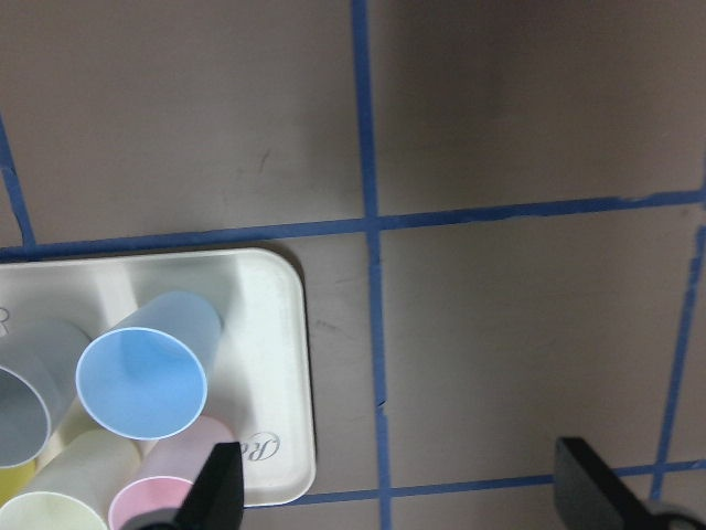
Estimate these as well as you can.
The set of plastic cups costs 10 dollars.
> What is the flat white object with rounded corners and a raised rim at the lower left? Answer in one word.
Tray
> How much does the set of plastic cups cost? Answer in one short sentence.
The set of plastic cups costs 10 dollars.
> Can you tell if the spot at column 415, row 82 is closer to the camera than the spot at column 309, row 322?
yep
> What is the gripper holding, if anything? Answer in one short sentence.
The gripper isn't holding anything.
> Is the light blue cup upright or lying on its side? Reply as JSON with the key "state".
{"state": "lying on its side"}
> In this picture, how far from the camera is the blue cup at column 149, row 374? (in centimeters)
36.0 cm
